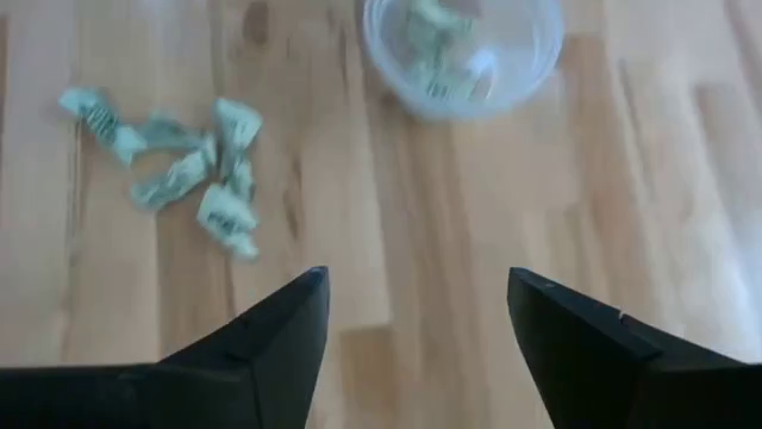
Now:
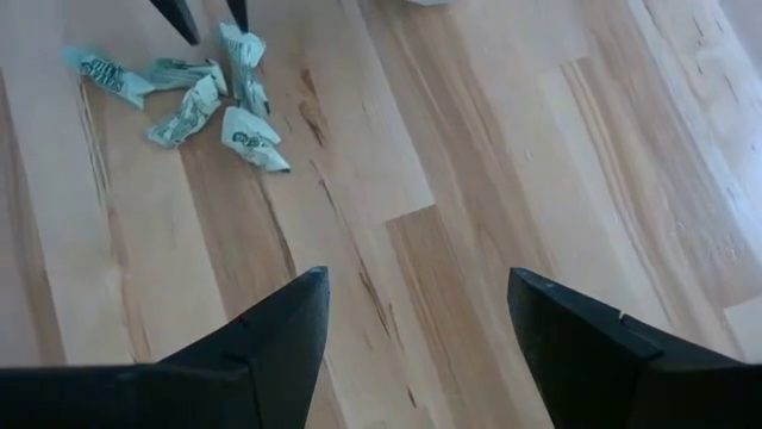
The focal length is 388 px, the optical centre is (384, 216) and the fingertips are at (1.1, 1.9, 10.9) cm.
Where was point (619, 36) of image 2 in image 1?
[613, 192]
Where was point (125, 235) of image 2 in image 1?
[82, 287]
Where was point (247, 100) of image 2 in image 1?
[233, 179]
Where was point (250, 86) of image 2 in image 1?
[238, 167]
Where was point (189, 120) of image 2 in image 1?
[172, 188]
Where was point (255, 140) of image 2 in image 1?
[230, 223]
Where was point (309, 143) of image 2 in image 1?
[284, 233]
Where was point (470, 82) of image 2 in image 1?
[456, 203]
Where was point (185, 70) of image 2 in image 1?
[178, 137]
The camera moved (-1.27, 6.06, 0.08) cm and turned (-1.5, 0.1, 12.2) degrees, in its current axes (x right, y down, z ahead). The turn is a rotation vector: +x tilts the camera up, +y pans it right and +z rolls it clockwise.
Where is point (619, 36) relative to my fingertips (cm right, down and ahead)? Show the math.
Same point in image 1: (613, 192)
Lens distortion: small
With the camera's turn undone = (613, 192) rotated by (1.5, -0.1, -12.2) degrees = (602, 134)
Disparity in y = 134 - 36 = 98 px
Pixels from centre = 134 - 216 = -82 px
Depth = (focal length * move down - pixels from centre * move ahead) / disparity = (388 * 6.06 - (-82) * 0.08) / 98 = (2351.28 - (-6.56)) / 98 = 2357.84 / 98 = 24.1 cm
Right of the camera ≈ 14.8 cm
Down from the camera ≈ -11.3 cm
From the fingertips = (right, down, depth) - fingertips = (14.8, -11.3, 24.1) - (1.1, 1.9, 10.9) = (13.7, -13.2, 13.2) cm
Would the fingertips close on that exact spot? no
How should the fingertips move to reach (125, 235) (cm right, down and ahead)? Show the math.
Same point in image 1: (82, 287)
Lens distortion: small
With the camera's turn undone = (82, 287) rotated by (1.5, -0.1, -12.2) degrees = (104, 339)
Disparity in y = 339 - 235 = 104 px
Pixels from centre = 339 - 216 = 123 px
Depth = (focal length * move down - pixels from centre * move ahead) / disparity = (388 * 6.06 - 123 * 0.08) / 104 = (2351.28 - 9.84) / 104 = 2341.44 / 104 = 22.5 cm
Right of the camera ≈ -15.2 cm
Down from the camera ≈ 1.1 cm
From the fingertips = (right, down, depth) - fingertips = (-15.2, 1.1, 22.5) - (1.1, 1.9, 10.9) = (-16.3, -0.8, 11.6) cm
Would the fingertips close on that exact spot? no
